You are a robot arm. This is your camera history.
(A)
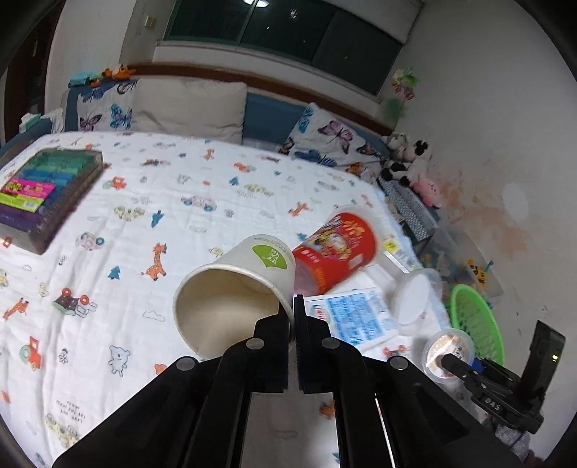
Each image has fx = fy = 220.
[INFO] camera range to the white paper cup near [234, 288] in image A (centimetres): 14.6
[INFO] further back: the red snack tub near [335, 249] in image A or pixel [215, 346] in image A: red snack tub near [335, 249] in image A
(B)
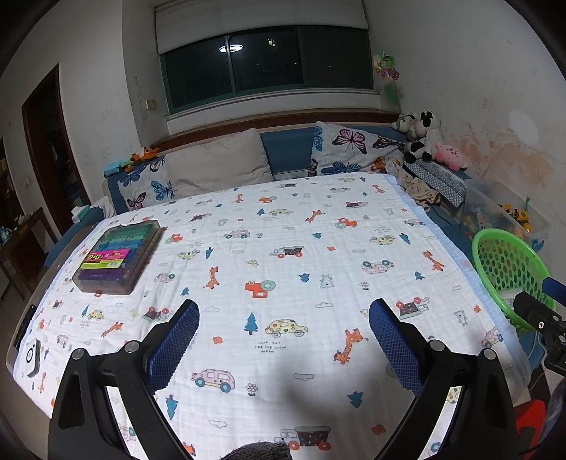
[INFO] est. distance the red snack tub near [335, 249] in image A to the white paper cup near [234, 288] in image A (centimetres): 12.1
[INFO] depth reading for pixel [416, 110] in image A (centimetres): 123.5
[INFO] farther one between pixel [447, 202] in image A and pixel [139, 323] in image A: pixel [447, 202] in image A
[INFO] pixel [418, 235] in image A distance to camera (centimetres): 98.0
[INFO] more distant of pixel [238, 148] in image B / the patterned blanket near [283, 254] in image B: pixel [238, 148] in image B
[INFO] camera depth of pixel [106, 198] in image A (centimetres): 24.3
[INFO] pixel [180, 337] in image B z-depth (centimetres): 8.4
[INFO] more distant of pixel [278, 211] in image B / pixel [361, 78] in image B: pixel [361, 78] in image B
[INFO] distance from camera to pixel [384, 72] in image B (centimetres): 103.2
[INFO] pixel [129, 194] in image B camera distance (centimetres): 118.9
